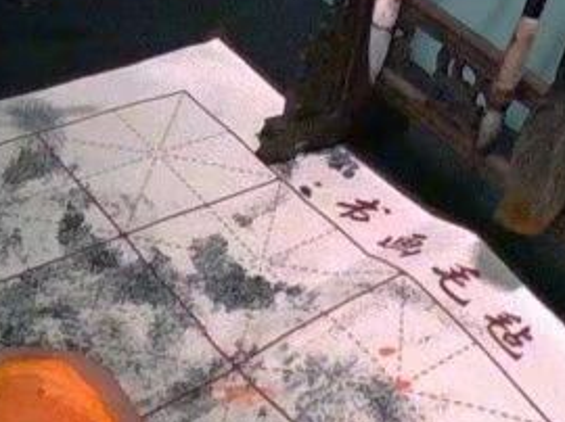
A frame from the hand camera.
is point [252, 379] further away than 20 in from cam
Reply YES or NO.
NO

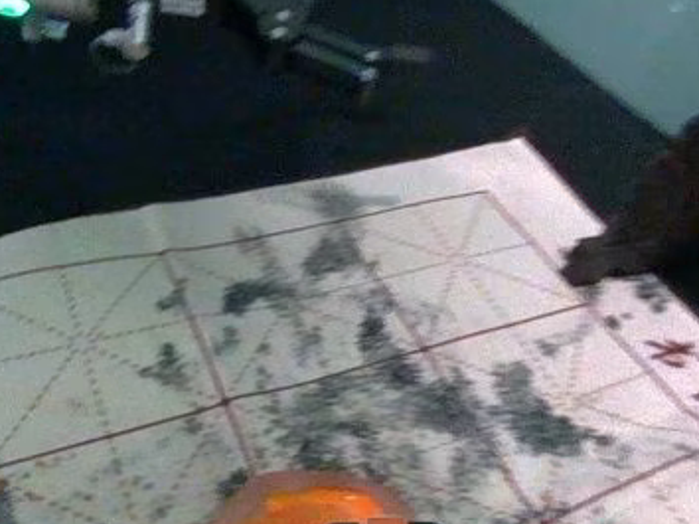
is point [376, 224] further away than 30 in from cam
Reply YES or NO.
NO

